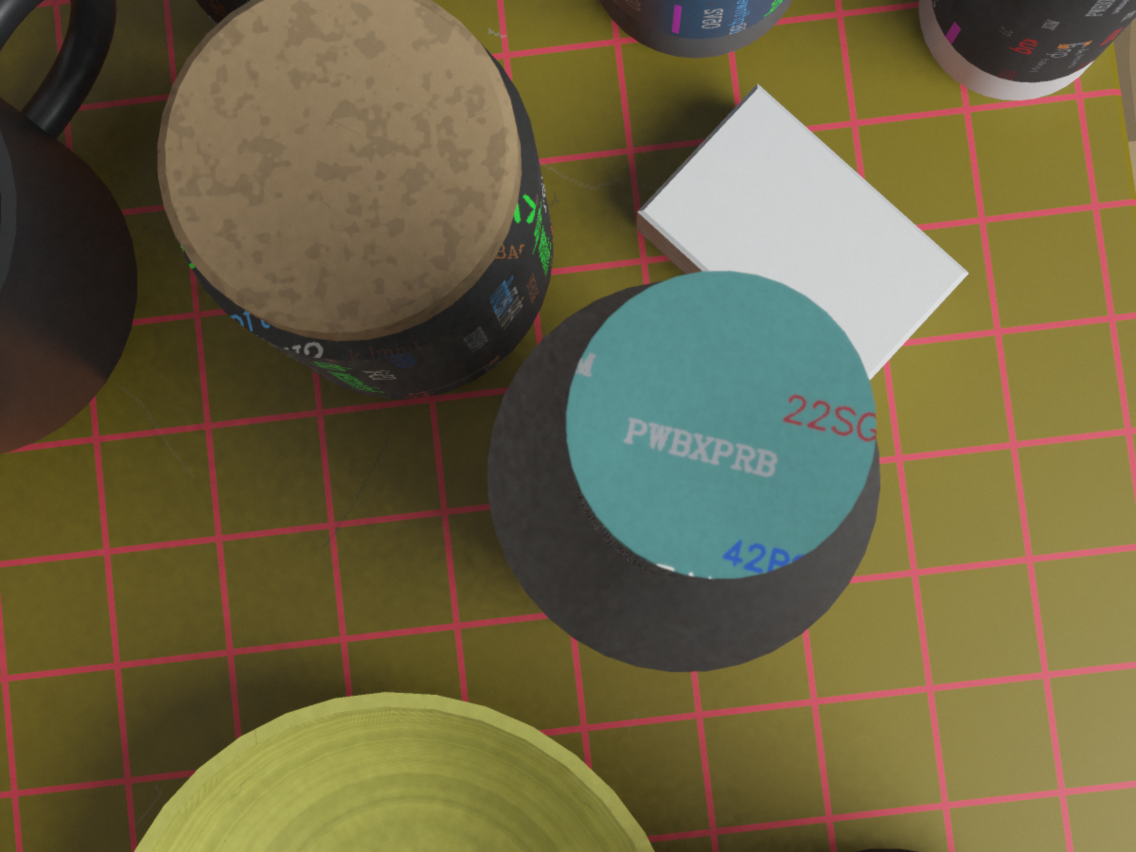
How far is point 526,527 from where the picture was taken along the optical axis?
0.239 m

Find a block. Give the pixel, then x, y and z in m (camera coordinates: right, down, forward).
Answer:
(800, 227), at (0.052, -0.045, 0.373)

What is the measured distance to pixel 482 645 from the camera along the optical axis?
0.390 m

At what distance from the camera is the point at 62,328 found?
0.355m

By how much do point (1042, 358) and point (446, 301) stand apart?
0.528ft

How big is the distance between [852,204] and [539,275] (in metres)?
0.073

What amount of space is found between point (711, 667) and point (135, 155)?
0.729ft

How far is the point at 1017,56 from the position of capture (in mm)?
365

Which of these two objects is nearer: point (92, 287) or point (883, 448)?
point (92, 287)

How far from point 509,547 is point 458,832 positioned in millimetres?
153

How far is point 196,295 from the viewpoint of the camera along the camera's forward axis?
398 mm

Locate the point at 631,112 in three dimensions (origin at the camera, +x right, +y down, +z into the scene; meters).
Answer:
(0.015, -0.075, 0.399)

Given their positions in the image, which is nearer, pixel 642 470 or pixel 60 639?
pixel 642 470

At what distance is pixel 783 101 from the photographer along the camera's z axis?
398mm

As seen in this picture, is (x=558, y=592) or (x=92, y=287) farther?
(x=92, y=287)

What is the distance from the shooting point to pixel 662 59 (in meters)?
0.400

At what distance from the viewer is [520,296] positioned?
1.134 ft

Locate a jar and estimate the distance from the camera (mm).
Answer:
(360, 190), 297 mm

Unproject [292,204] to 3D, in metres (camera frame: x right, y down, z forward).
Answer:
(-0.049, -0.040, 0.297)
